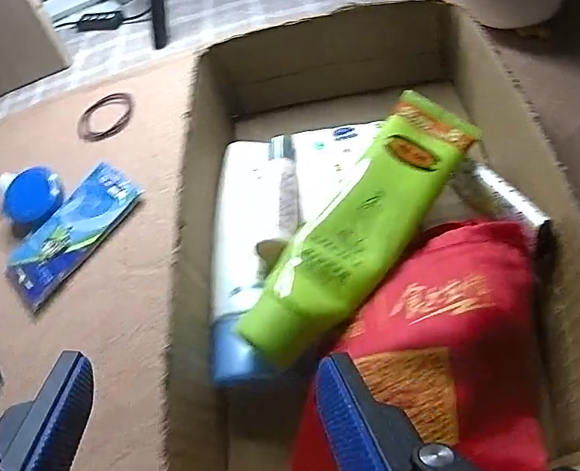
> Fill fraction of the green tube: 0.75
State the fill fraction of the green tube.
The green tube's fill fraction is 0.75.
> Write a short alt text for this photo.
Assorted items in an open cardboard box
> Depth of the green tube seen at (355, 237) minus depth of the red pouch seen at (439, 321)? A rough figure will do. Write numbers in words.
Thirty-three millimetres
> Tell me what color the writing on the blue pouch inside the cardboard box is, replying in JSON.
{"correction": "the pouch inside the cardboard box is red, not blue", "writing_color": "gold"}
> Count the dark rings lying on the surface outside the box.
One ring
